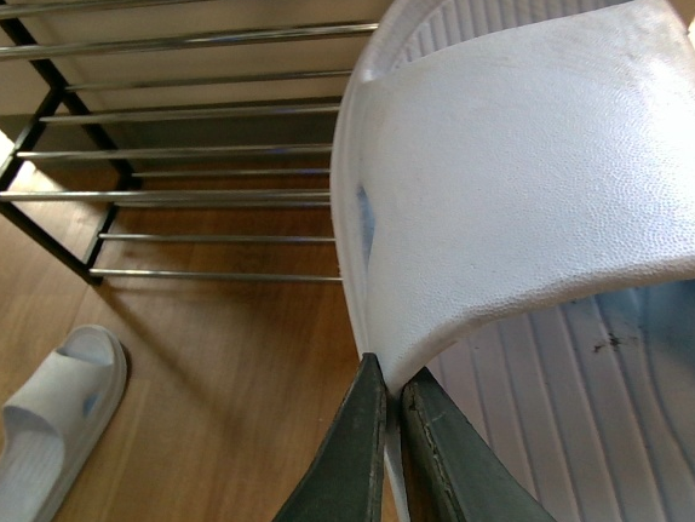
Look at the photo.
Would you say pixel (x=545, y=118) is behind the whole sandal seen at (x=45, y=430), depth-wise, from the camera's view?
nope

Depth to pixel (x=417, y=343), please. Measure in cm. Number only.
8.2

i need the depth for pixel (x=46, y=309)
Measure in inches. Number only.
26.6

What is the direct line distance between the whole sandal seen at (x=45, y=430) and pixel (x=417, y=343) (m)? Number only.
0.642

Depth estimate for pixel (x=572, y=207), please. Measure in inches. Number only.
3.0

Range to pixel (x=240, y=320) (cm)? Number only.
63.2

